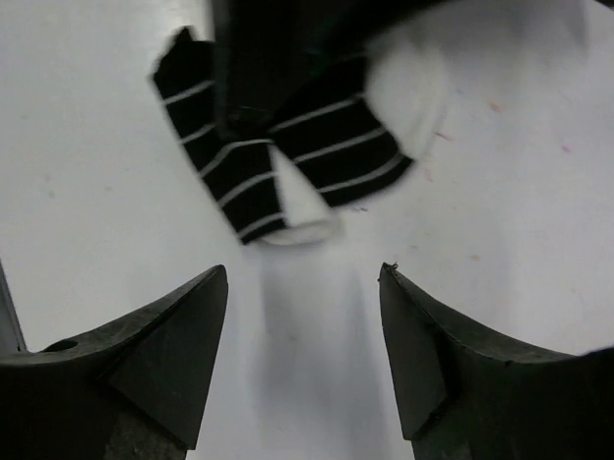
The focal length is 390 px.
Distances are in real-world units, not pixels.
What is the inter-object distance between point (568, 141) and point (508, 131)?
0.03 m

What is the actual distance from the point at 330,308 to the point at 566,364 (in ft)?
0.53

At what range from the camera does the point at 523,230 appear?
19.0 centimetres

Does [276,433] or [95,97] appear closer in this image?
[95,97]

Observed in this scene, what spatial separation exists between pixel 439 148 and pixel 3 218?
214 millimetres

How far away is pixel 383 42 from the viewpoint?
17.3cm

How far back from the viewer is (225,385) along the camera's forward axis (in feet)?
0.68

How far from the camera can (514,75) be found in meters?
0.18

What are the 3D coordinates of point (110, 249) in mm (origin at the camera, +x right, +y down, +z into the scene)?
(-97, 10, 193)

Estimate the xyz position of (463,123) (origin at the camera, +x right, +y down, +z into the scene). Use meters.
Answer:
(0.074, -0.050, 0.180)

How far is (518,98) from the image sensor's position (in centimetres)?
17.8

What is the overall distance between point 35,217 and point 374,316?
175 millimetres

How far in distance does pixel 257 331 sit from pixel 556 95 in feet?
0.61

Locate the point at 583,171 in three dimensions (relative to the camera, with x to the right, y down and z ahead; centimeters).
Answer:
(13.5, -2.9, 18.4)

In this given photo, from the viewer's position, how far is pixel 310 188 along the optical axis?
0.589ft

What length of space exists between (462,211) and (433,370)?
0.414 feet

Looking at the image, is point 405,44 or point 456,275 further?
point 456,275

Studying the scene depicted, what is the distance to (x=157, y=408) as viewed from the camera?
3.42 inches

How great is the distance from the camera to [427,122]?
0.18m

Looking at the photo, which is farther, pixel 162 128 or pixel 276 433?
pixel 276 433

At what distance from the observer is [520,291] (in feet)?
0.64
